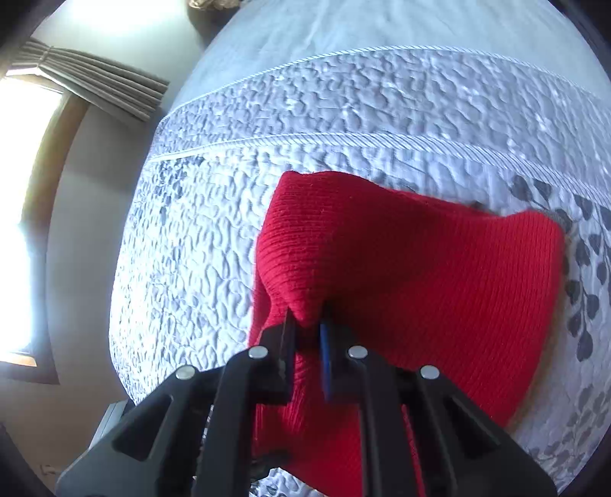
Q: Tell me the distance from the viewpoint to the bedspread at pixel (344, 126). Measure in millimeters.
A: Around 225 millimeters.
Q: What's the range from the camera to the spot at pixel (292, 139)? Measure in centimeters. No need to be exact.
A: 26 centimeters, roughly.
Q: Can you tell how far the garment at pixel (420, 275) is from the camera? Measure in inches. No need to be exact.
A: About 5 inches.
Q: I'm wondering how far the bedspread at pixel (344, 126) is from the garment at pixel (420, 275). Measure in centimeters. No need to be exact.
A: Roughly 18 centimeters.
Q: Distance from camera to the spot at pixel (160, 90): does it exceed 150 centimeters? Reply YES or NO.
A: NO.
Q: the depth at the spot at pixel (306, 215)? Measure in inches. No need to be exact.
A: 5 inches or so.
